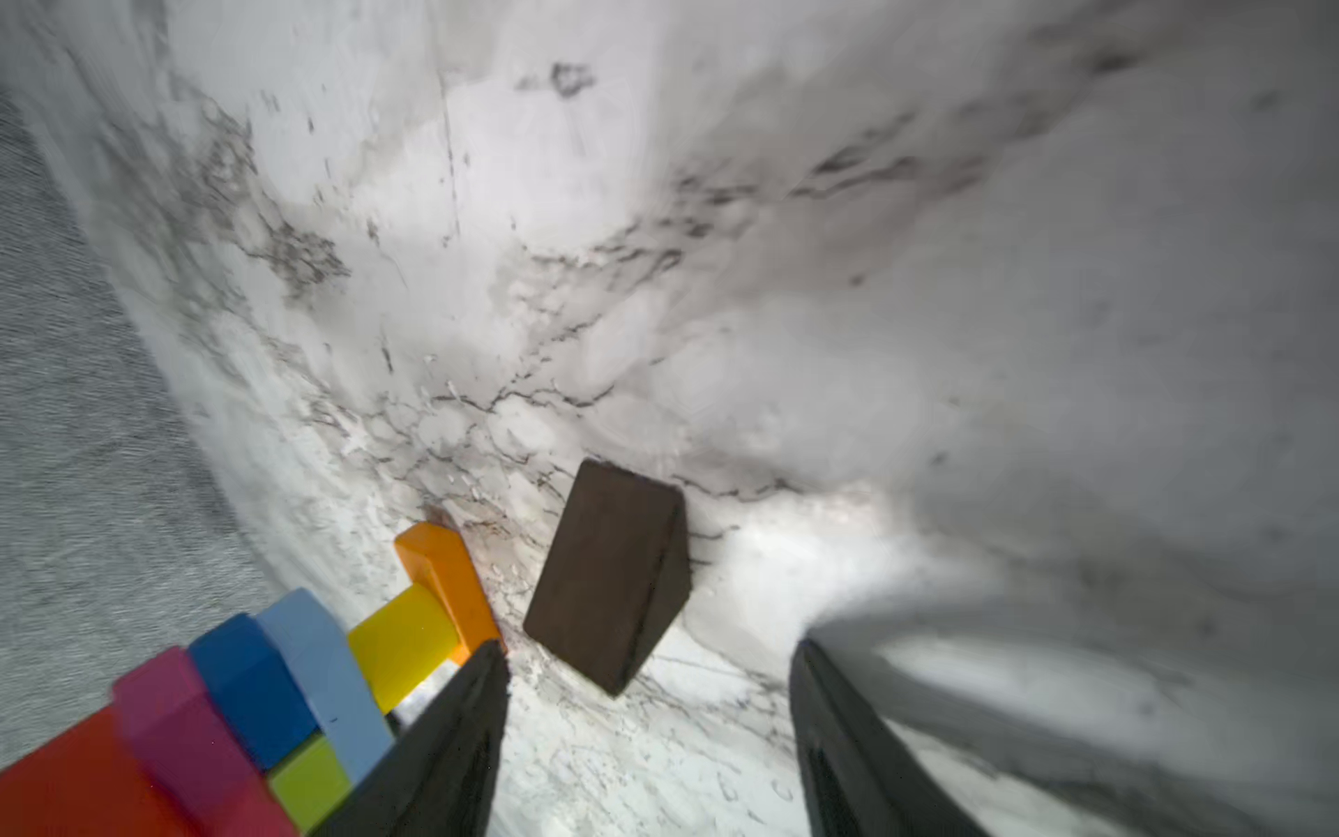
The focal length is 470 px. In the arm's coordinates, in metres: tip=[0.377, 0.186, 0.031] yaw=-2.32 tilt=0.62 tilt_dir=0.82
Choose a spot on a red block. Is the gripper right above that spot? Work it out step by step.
Red block: pixel (100, 786)
Going straight down, the gripper lands at: (645, 669)
Gap right in the image ≈ -0.110 m
Gap up in the image ≈ -0.043 m
Image right, in the arm's axes = (cos(yaw), sin(yaw)) = (cos(-2.32), sin(-2.32)) = (-0.681, -0.732)
Image up, in the arm's axes = (-sin(yaw), cos(yaw)) = (0.732, -0.681)
Move = gap right × image right + gap up × image up = -0.110 × (-0.681, -0.732) + (-0.043) × (0.732, -0.681) = (0.043, 0.110) m
Goal = tip + move = (0.377, 0.186) + (0.043, 0.110) = (0.420, 0.296) m
Length of the move = √(0.043² + 0.110²) = 0.118 m
Lined up (within 0.02 m)? 0.118 ≥ 0.02, so no
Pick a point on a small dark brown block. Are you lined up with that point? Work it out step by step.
Small dark brown block: pixel (611, 591)
Going straight down, the gripper lands at: (645, 669)
Gap right in the image ≈ -0.011 m
Gap up in the image ≈ 0.010 m
Image right, in the arm's axes = (cos(yaw), sin(yaw)) = (cos(-2.32), sin(-2.32)) = (-0.681, -0.732)
Image up, in the arm's axes = (-sin(yaw), cos(yaw)) = (0.732, -0.681)
Move = gap right × image right + gap up × image up = -0.011 × (-0.681, -0.732) + 0.010 × (0.732, -0.681) = (0.015, 0.001) m
Goal = tip + move = (0.377, 0.186) + (0.015, 0.001) = (0.392, 0.187) m
Length of the move = √(0.015² + 0.001²) = 0.015 m
Lined up (within 0.02 m)? 0.015 < 0.02, so yes
